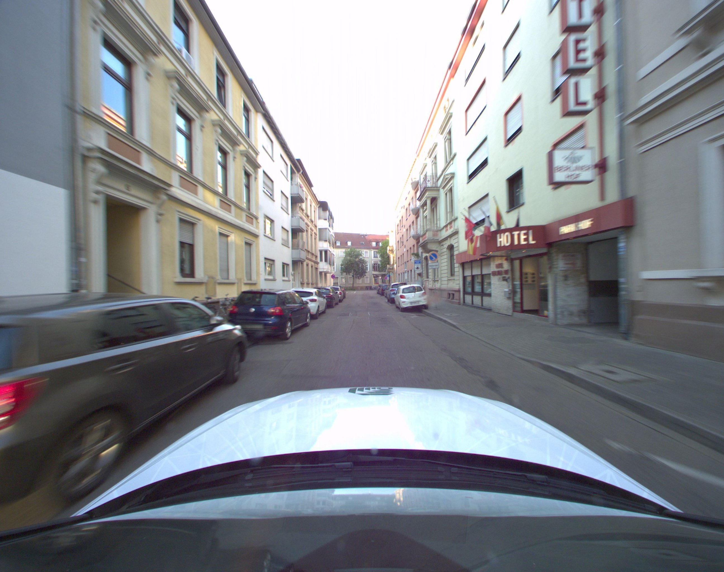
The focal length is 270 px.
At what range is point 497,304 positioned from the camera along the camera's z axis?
12.0 metres

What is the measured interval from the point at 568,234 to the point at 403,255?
33.2 meters

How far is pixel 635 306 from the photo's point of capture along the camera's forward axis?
5946 millimetres

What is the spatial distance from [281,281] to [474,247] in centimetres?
1371

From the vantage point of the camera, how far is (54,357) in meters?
1.97

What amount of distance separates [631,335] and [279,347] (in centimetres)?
812

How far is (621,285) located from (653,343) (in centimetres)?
137

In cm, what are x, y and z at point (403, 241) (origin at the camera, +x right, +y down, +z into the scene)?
(534, -627, 4006)

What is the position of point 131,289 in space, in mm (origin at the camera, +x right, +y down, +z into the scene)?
(-6747, 143, 7757)

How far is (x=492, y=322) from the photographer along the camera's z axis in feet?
31.5

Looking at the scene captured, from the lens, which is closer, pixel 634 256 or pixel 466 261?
pixel 634 256

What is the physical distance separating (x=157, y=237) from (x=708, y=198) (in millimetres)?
12333

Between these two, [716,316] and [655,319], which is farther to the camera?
[655,319]

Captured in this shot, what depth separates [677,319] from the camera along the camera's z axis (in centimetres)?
501

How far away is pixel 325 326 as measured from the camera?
1043 centimetres

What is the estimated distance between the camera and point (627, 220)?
592 centimetres

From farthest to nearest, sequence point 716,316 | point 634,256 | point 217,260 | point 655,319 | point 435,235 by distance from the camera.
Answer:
1. point 435,235
2. point 217,260
3. point 634,256
4. point 655,319
5. point 716,316

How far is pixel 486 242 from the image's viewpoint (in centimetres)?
951

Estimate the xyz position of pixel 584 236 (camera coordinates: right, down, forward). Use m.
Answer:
(6.80, -1.49, 8.46)

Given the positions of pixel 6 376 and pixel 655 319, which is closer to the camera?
pixel 6 376

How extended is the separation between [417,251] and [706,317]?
25390 mm

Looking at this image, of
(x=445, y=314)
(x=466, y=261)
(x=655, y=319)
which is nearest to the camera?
(x=655, y=319)

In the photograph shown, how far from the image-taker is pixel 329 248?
1440 inches
